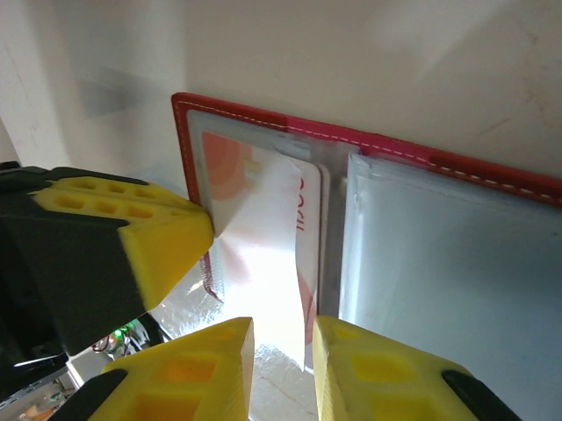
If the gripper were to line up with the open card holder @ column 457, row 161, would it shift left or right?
right

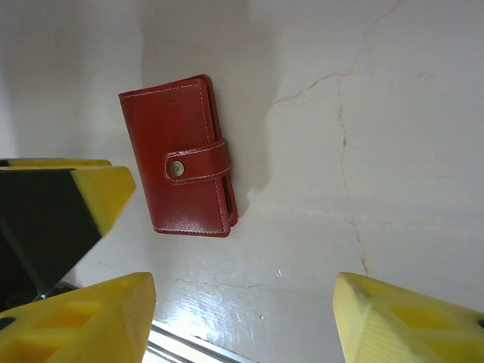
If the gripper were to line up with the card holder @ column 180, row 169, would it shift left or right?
left

